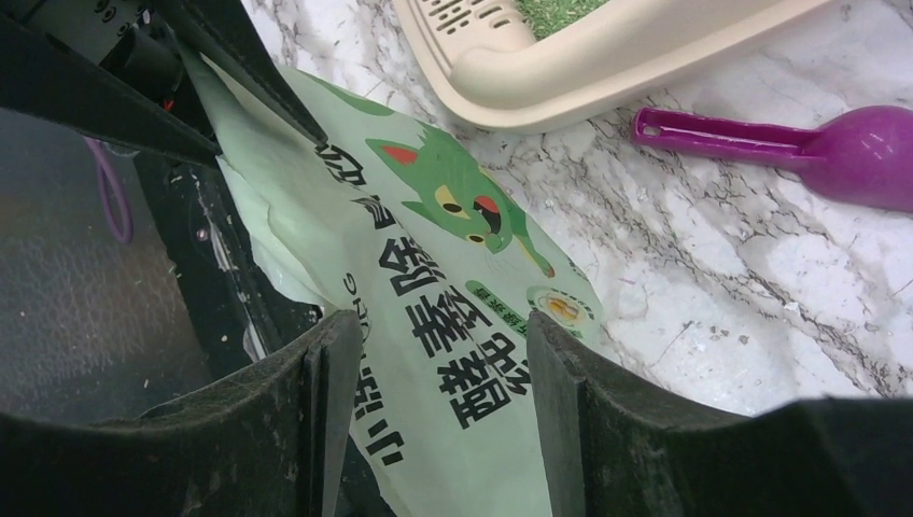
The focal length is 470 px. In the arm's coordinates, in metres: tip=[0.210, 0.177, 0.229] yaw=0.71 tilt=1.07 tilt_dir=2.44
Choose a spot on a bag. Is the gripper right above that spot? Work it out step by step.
Bag: at (394, 237)
Where the gripper would land: (473, 325)
Offset right in the picture ≈ -0.030 m
Offset up in the picture ≈ 0.035 m
Picture right, in the arm's axes = (cos(yaw), sin(yaw)) = (cos(0.71), sin(0.71)) = (0.758, 0.652)
Picture up, in the arm's axes = (-sin(yaw), cos(yaw)) = (-0.652, 0.758)
Move = offset right * picture right + offset up * picture up = -0.030 * (0.758, 0.652) + 0.035 * (-0.652, 0.758) = (-0.046, 0.007) m
New position = tip + move = (0.210, 0.177) + (-0.046, 0.007) = (0.164, 0.184) m
Distance to move = sqrt((-0.046)^2 + 0.007^2) = 0.047 m
Lined up (within 0.02 m)? 0.047 >= 0.02, so no
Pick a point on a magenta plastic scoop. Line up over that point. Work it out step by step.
Magenta plastic scoop: at (847, 156)
Where the gripper would land: (473, 325)
Offset right in the picture ≈ 0.199 m
Offset up in the picture ≈ 0.102 m
Picture right, in the arm's axes = (cos(yaw), sin(yaw)) = (cos(0.71), sin(0.71)) = (0.758, 0.652)
Picture up, in the arm's axes = (-sin(yaw), cos(yaw)) = (-0.652, 0.758)
Move = offset right * picture right + offset up * picture up = 0.199 * (0.758, 0.652) + 0.102 * (-0.652, 0.758) = (0.084, 0.207) m
New position = tip + move = (0.210, 0.177) + (0.084, 0.207) = (0.294, 0.384) m
Distance to move = sqrt(0.084^2 + 0.207^2) = 0.223 m
Lined up before moving (within 0.02 m)? 0.223 >= 0.02, so no
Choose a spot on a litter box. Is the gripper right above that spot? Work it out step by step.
Litter box: at (521, 85)
Where the gripper would land: (473, 325)
Offset right in the picture ≈ 0.011 m
Offset up in the picture ≈ 0.148 m
Picture right, in the arm's axes = (cos(yaw), sin(yaw)) = (cos(0.71), sin(0.71)) = (0.758, 0.652)
Picture up, in the arm's axes = (-sin(yaw), cos(yaw)) = (-0.652, 0.758)
Move = offset right * picture right + offset up * picture up = 0.011 * (0.758, 0.652) + 0.148 * (-0.652, 0.758) = (-0.088, 0.119) m
New position = tip + move = (0.210, 0.177) + (-0.088, 0.119) = (0.122, 0.296) m
Distance to move = sqrt((-0.088)^2 + 0.119^2) = 0.148 m
Lined up (within 0.02 m)? 0.148 >= 0.02, so no
